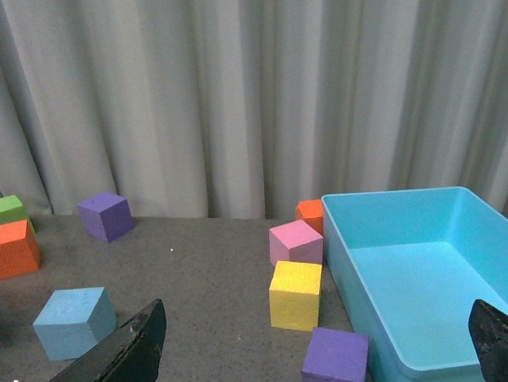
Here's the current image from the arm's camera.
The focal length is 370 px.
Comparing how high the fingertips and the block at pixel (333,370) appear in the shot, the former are higher.
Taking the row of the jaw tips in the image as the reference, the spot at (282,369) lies below it.
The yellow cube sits 33.4 cm from the gripper's fingertips.
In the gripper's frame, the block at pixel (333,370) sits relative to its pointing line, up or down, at 21.7 cm down.
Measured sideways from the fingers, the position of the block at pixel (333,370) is 4.1 cm right.
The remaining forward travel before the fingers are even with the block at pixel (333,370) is 15.4 cm.
